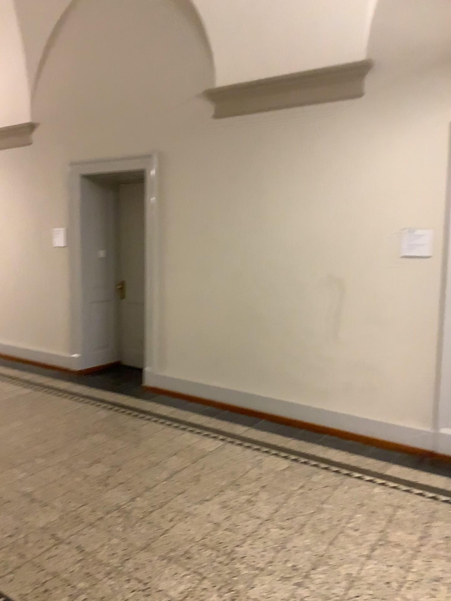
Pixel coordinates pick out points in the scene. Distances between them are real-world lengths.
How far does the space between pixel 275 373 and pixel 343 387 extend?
25.8 inches

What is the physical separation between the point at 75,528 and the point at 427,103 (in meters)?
3.66

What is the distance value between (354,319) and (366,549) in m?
1.91

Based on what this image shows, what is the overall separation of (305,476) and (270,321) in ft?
5.10

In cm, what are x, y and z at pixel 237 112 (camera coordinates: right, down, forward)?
(12, -167, 459)

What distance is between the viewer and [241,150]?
4.60 m

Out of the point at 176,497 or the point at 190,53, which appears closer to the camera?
the point at 176,497

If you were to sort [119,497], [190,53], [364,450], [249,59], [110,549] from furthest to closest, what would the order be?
[190,53] > [249,59] > [364,450] > [119,497] > [110,549]

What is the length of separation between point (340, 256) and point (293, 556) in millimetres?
2381

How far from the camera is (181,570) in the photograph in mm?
2406

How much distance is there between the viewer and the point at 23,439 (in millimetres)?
3904

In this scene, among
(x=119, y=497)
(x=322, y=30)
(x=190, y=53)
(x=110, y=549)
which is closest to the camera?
(x=110, y=549)

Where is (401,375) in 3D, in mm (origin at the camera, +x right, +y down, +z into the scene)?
(1395, 644, 3922)

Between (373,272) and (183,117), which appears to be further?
(183,117)

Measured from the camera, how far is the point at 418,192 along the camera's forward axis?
3.74 meters

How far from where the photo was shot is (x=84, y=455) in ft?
11.9

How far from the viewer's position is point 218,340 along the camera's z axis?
4.91 m

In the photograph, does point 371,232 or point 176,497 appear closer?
point 176,497

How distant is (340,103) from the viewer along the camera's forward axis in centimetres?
404

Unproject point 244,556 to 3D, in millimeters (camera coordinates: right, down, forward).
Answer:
(100, 1329, 2521)

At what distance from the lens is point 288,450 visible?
3.77 metres

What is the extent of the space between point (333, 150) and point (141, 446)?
2825 mm

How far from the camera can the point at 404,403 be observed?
3928 mm
